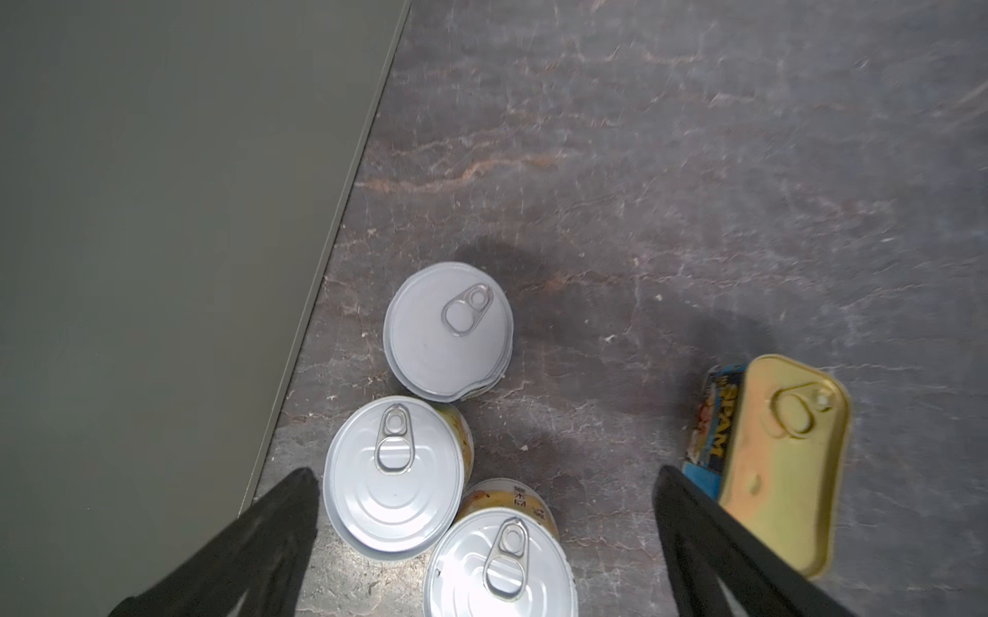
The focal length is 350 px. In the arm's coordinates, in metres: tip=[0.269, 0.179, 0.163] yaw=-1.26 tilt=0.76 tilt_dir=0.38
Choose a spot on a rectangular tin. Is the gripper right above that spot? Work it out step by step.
Rectangular tin: at (775, 453)
Spot straight below the gripper: (498, 439)
Gap right in the picture ≈ 0.150 m
Gap up in the picture ≈ -0.004 m
Picture right, in the arm's axes = (cos(yaw), sin(yaw)) = (cos(-1.26), sin(-1.26)) = (0.306, -0.952)
Picture up, in the arm's axes = (-sin(yaw), cos(yaw)) = (0.952, 0.306)
Move = gap right × picture right + gap up × picture up = 0.150 × (0.306, -0.952) + (-0.004) × (0.952, 0.306) = (0.042, -0.144) m
Target = tip + move = (0.269, 0.179) + (0.042, -0.144) = (0.311, 0.035) m
Distance to move = √(0.042² + (-0.144)²) = 0.150 m
Lined up (within 0.02 m)? 0.150 ≥ 0.02, so no
